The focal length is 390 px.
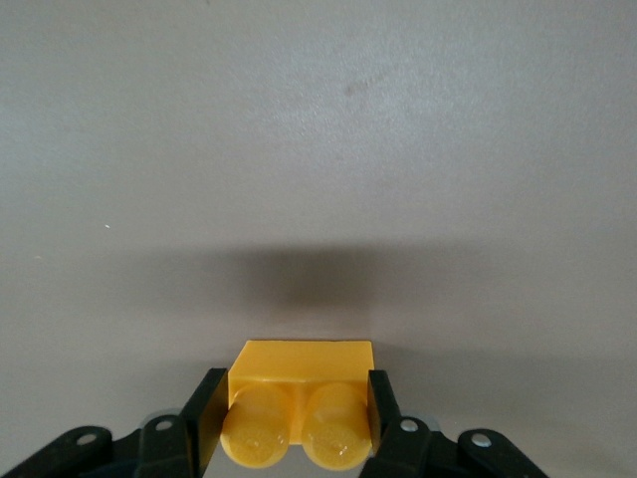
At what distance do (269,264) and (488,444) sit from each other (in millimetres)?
117

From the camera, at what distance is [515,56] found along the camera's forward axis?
164 millimetres

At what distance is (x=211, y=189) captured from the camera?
0.593 ft

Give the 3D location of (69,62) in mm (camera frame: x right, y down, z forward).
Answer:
(-116, -83, 176)

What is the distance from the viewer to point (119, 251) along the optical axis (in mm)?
188

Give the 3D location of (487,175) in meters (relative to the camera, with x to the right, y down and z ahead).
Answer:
(0.074, -0.030, 0.173)

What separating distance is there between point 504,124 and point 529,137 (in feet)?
0.041

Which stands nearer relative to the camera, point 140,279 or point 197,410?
point 197,410

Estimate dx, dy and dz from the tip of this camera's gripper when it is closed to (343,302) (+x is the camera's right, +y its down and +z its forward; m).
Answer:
(0.021, -0.034, 0.021)

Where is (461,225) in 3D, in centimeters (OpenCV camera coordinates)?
(6.4, -0.8, 17.7)

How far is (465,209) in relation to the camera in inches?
6.91

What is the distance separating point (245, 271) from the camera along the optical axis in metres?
0.186

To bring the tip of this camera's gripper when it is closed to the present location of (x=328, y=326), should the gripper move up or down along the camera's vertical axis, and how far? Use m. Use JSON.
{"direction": "up", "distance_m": 0.022}

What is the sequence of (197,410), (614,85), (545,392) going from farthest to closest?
(545,392)
(614,85)
(197,410)

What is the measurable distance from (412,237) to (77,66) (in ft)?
0.569

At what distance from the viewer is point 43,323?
19.7 cm

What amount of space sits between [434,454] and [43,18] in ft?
0.768

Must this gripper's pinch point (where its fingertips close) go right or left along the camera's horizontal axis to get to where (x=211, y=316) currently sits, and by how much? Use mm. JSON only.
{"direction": "left", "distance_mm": 44}

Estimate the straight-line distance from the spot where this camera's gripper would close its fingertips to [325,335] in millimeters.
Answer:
33

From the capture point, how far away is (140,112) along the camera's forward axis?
0.581ft

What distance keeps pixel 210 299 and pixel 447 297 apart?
0.375 ft

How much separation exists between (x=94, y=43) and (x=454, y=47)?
16.1 cm

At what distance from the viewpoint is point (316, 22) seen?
0.547 feet

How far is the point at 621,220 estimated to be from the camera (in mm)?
172

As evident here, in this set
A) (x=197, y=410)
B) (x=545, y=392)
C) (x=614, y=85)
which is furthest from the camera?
(x=545, y=392)
